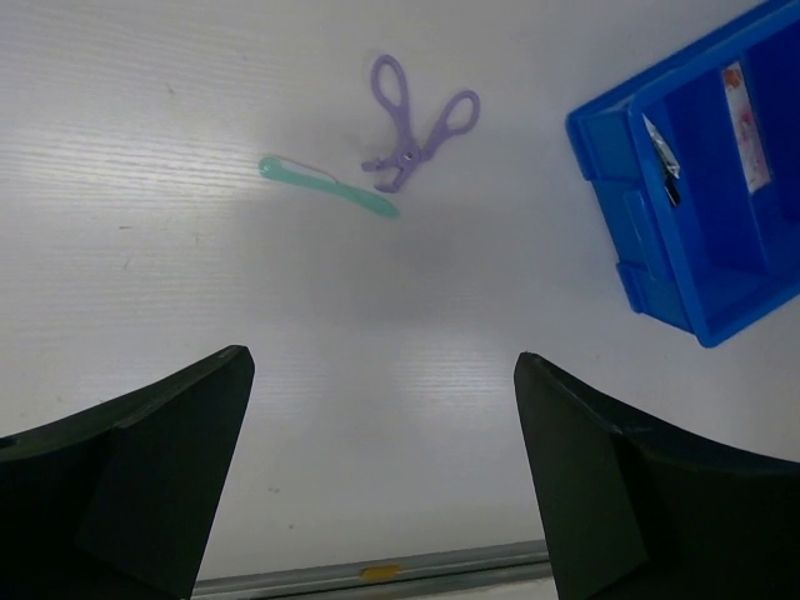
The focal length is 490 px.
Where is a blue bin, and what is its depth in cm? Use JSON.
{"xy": [706, 236], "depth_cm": 42.8}
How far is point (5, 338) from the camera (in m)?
0.33
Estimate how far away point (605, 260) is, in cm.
42.2
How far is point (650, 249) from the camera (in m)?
0.35
